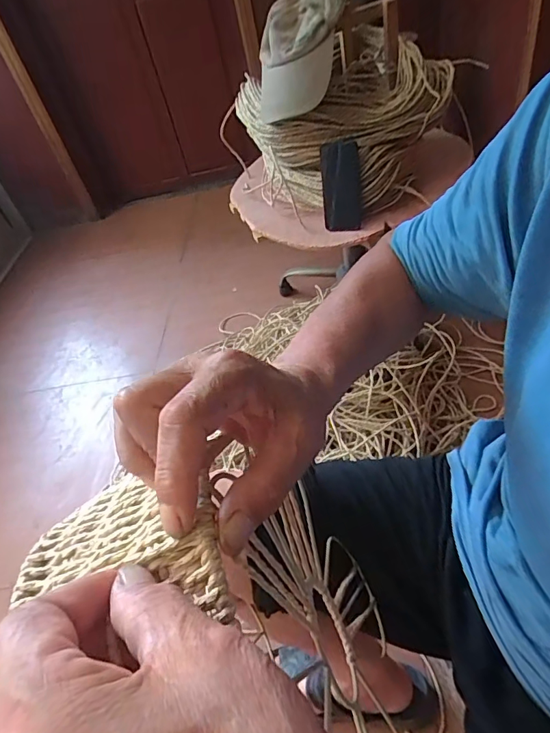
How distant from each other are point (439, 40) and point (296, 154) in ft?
2.812

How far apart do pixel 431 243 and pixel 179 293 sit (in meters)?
1.404

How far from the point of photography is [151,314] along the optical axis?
1.628 m

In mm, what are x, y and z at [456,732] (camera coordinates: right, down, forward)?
(262, 529, 678)

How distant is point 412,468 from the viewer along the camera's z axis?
0.531 m

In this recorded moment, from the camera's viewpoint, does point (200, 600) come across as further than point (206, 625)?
Yes

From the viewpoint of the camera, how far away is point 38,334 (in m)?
1.580

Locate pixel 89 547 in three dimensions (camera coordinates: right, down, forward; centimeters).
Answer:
(-9.7, 9.5, 24.6)

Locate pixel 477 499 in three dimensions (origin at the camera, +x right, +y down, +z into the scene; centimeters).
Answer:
(19.0, 12.5, 44.1)

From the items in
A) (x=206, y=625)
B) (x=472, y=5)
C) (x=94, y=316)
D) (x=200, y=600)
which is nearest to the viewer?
(x=206, y=625)

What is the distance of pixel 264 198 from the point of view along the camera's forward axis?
1.079 m

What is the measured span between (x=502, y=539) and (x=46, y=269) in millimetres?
1982

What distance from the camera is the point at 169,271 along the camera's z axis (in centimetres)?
179.5

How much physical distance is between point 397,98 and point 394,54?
84 mm

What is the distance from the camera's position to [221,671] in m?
0.139

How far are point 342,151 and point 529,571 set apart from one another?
81.2 centimetres

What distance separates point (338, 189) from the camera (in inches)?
37.80

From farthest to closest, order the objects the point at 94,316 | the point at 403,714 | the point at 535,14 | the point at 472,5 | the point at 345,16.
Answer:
the point at 94,316 > the point at 472,5 > the point at 535,14 > the point at 345,16 > the point at 403,714

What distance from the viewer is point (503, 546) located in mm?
387

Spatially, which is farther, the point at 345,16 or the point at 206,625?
the point at 345,16

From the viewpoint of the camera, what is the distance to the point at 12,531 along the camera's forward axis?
3.560 ft

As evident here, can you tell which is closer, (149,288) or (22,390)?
(22,390)

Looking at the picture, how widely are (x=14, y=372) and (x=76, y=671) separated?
1562 millimetres
